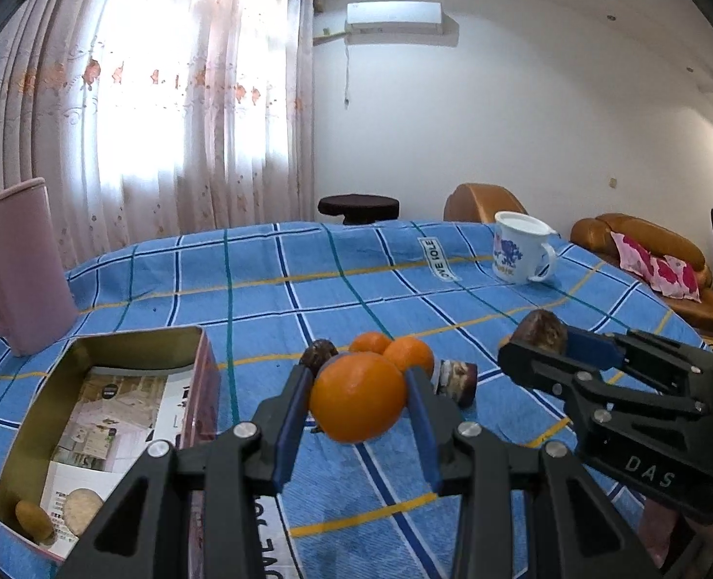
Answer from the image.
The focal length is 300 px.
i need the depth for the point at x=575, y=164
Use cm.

Its depth is about 197.5cm.

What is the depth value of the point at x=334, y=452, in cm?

Roughly 16.9cm.

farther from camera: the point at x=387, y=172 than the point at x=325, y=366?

Yes.

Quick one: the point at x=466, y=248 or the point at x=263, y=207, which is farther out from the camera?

The point at x=263, y=207 is further.

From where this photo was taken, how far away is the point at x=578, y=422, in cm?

7.7cm from the camera.

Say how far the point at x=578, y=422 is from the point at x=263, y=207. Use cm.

They're about 210.6cm apart.

